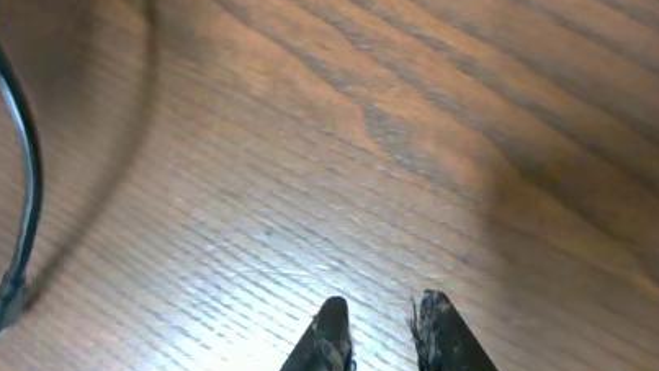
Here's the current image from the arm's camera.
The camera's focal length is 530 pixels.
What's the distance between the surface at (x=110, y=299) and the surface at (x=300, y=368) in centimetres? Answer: 13.7 centimetres
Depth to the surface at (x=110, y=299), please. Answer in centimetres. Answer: 18.9 centimetres
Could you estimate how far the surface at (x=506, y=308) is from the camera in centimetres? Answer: 15.7 centimetres
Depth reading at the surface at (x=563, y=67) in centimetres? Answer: 15.6 centimetres
